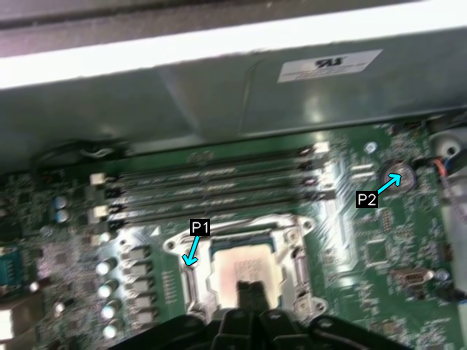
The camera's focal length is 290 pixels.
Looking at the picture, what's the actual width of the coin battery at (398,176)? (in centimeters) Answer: Roughly 2.3 cm.
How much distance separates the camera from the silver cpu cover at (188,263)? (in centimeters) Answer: Around 19.2 cm.
